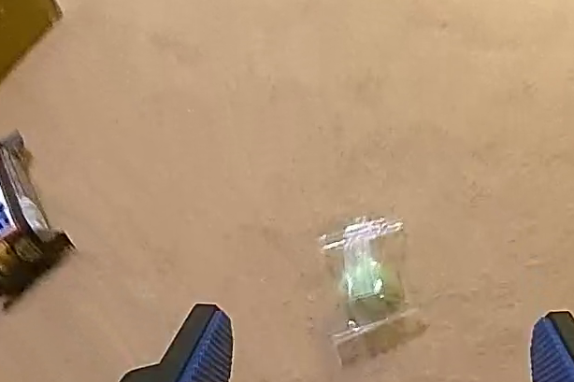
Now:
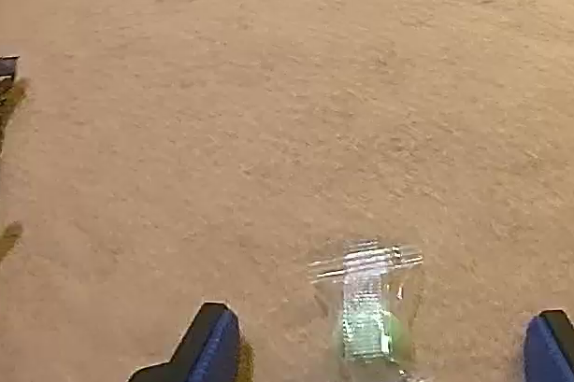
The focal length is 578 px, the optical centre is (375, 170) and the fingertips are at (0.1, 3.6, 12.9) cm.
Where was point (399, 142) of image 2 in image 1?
[380, 144]
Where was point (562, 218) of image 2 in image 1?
[512, 184]
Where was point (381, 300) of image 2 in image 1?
[372, 255]
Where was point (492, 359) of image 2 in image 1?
[463, 294]
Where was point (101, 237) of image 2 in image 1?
[151, 243]
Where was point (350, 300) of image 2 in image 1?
[349, 259]
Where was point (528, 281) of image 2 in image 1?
[487, 234]
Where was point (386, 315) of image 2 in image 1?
[377, 265]
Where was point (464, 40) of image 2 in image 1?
[427, 59]
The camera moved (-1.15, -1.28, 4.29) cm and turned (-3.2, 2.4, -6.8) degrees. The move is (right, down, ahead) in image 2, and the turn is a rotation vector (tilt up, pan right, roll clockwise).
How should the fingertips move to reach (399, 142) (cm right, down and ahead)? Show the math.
Match in image 1: (380, 144)
Lens distortion: small
With the camera's turn undone = (380, 144) rotated by (3.2, -2.4, 6.8) degrees = (361, 111)
Disparity in x = 361 - 399 = -38 px
Pixels from centre = 361 - 375 = -14 px
Depth = (focal length * move right - pixels from centre * move ahead) / disparity = (578 * (-1.15) - (-14) * 4.29) / (-38) = (-664.7 - (-60.06)) / (-38) = -604.64 / (-38) = 15.9 cm
Right of the camera = (x - centre x) * depth / focal length = (399 - 375) * 15.9 / 578 = 0.7 cm
Down from the camera = (y - centre y) * depth / focal length = (142 - 170) * 15.9 / 578 = -0.8 cm
From the fingertips = (right, down, depth) - fingertips = (0.7, -0.8, 15.9) - (0.1, 3.6, 12.9) = (0.6, -4.4, 3.0) cm
If I closed now, would that point be between the fingertips? no
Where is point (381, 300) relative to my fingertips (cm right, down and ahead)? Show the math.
Match in image 1: (372, 255)
Lens distortion: small
With the camera's turn undone = (372, 255) rotated by (3.2, -2.4, 6.8) degrees = (340, 220)
Disparity in y = 220 - 300 = -80 px
Pixels from centre = 220 - 170 = 50 px
Depth = (focal length * move down - pixels from centre * move ahead) / disparity = (578 * (-1.28) - 50 * 4.29) / (-80) = (-739.84 - 214.5) / (-80) = -954.34 / (-80) = 11.9 cm
Right of the camera = (x - centre x) * depth / focal length = (381 - 375) * 11.9 / 578 = 0.1 cm
Down from the camera = (y - centre y) * depth / focal length = (300 - 170) * 11.9 / 578 = 2.7 cm
From the fingertips = (right, down, depth) - fingertips = (0.1, 2.7, 11.9) - (0.1, 3.6, 12.9) = (0.0, -0.9, -1.0) cm
If I closed now, would that point be between the fingertips? maybe
